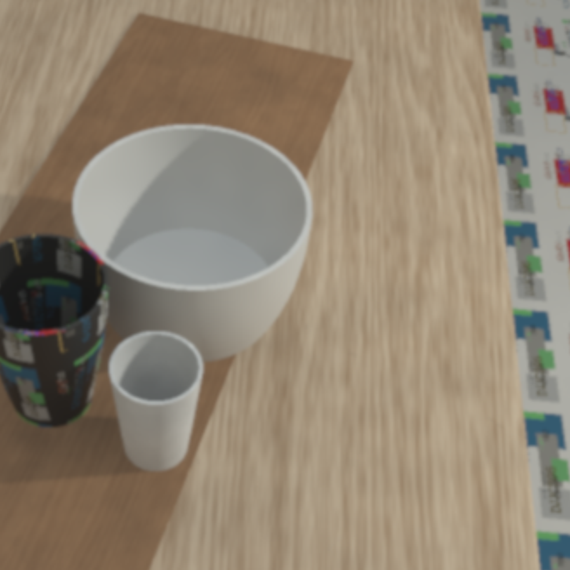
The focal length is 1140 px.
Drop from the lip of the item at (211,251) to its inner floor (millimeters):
90 millimeters
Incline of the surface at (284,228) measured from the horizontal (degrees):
80 degrees
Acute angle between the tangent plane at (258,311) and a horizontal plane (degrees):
83 degrees
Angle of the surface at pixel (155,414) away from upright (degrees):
5 degrees
